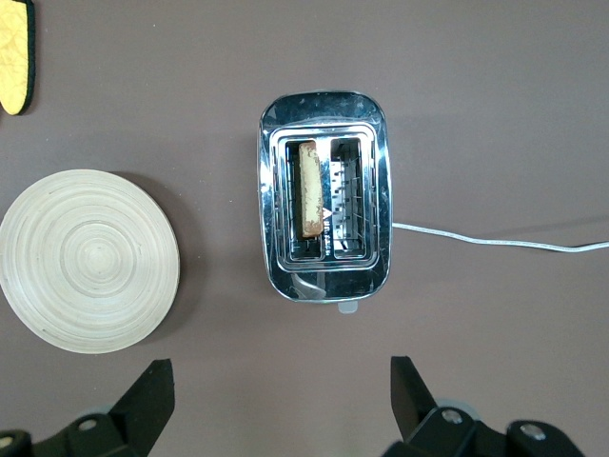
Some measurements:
- How far ahead of your fingertips is the toaster, counting only the way the gripper faces in m? Just the number. Don't guess: give "none" if it isn't shown.
= 0.272
